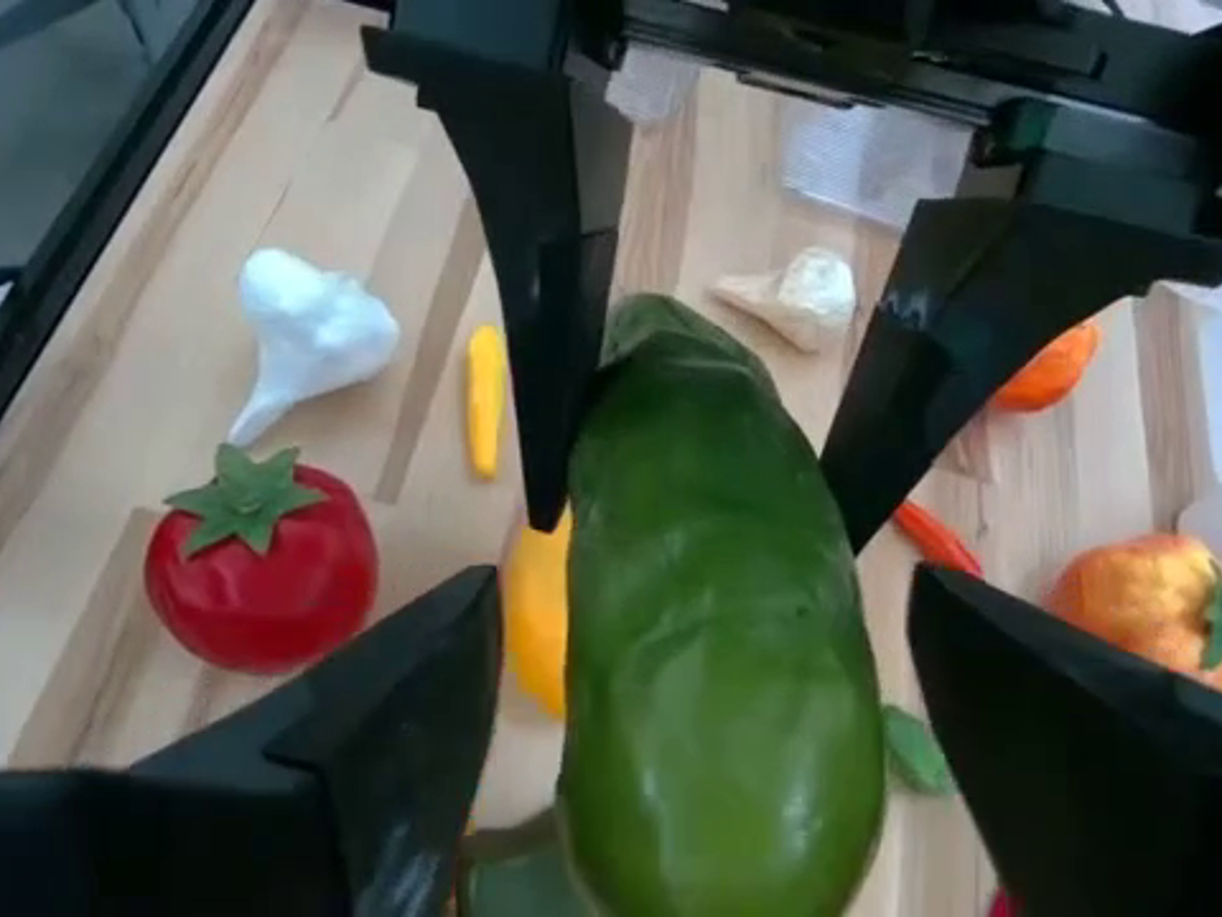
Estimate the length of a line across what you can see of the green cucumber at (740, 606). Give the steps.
True size ≈ 3.5 cm
Edge pixels: (571, 606), (861, 606)
Size in the image = 861 - 571 = 290 px
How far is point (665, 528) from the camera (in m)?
0.104
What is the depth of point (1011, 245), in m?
0.107
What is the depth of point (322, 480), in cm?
26.2
